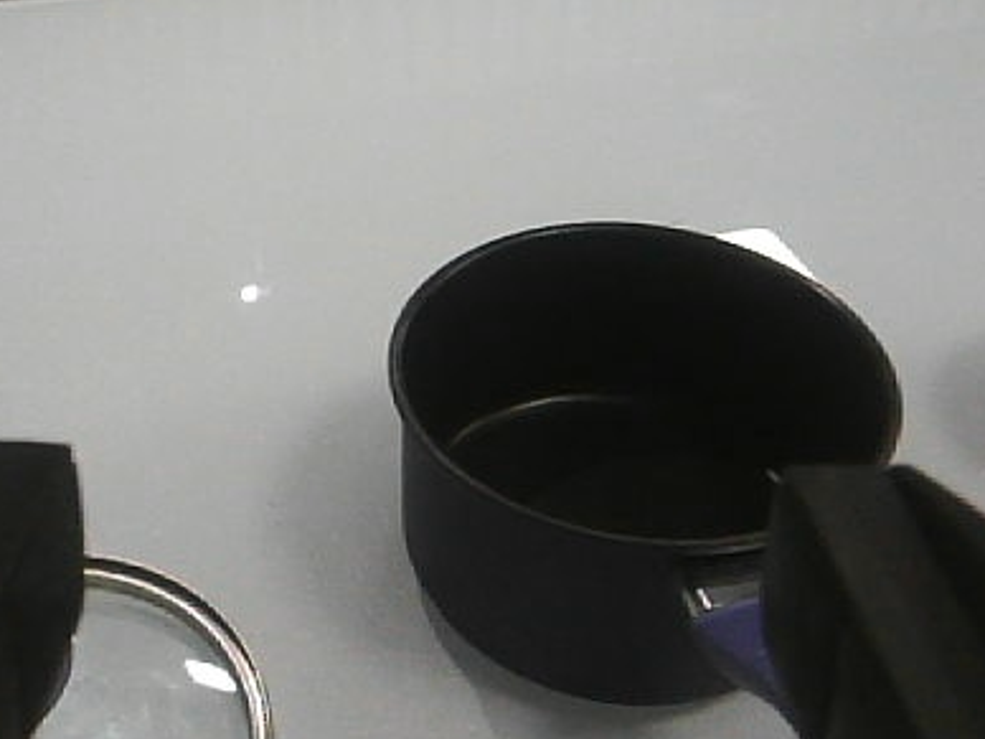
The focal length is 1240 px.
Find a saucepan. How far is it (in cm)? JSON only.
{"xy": [608, 384], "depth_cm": 52.0}
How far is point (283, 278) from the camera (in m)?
0.608
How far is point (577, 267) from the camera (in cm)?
49.0
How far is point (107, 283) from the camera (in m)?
0.605
